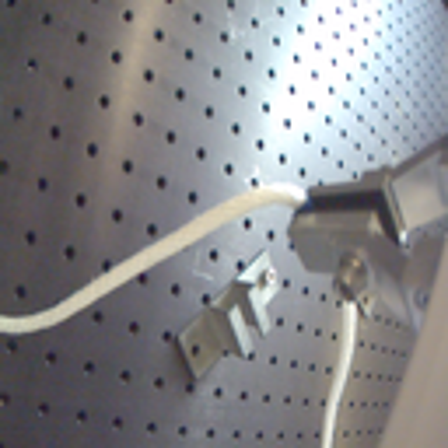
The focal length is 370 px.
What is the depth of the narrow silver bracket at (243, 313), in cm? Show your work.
Physical span ~ 8.3 cm
Opposite edges: (190, 367), (274, 283)
Span in pixels = sqrt((274 - 190)**2 + (367 - 283)**2) = 119 px
Distance = focal length * physical span / span in pixels = 370 * 8.3 / 119 = 25.8 cm
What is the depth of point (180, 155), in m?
0.245
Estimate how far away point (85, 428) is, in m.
0.204
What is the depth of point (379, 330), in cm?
38.1
